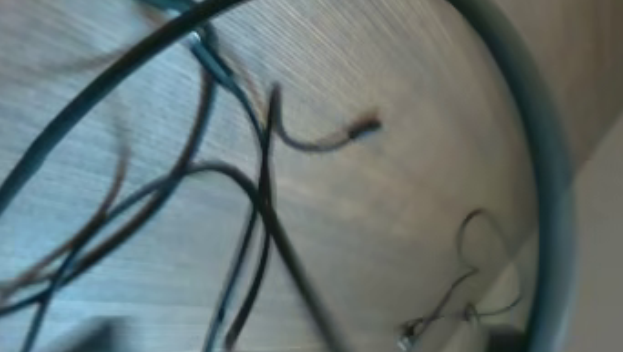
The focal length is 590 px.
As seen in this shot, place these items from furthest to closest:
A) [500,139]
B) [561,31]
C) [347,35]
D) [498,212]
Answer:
1. [498,212]
2. [500,139]
3. [561,31]
4. [347,35]

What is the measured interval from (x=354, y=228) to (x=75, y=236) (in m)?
0.23

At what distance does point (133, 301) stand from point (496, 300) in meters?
0.70

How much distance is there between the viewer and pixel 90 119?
0.715 ft

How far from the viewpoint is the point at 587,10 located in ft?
1.65

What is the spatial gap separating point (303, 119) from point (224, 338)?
0.17 m

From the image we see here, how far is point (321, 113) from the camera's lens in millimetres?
319

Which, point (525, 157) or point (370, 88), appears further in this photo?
point (525, 157)

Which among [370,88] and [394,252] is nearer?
[370,88]

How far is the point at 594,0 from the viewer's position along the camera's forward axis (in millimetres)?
500

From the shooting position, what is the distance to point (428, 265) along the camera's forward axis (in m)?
0.61

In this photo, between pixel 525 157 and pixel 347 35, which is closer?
pixel 347 35

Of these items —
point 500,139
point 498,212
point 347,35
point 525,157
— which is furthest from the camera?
point 498,212

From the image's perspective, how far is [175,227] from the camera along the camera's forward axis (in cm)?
29.1

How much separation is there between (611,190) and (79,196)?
2.617 feet

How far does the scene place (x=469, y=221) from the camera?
61.7cm

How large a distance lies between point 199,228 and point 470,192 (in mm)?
336

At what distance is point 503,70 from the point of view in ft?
1.48

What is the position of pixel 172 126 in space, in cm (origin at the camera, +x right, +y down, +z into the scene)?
(-5.9, -2.1, 24.8)

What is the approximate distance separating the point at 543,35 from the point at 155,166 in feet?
1.15

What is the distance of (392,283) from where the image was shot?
0.56 meters

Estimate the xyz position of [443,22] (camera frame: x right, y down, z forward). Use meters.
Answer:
(0.079, -0.092, 0.351)

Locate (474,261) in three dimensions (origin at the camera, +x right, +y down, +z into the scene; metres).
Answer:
(0.199, 0.104, 0.730)
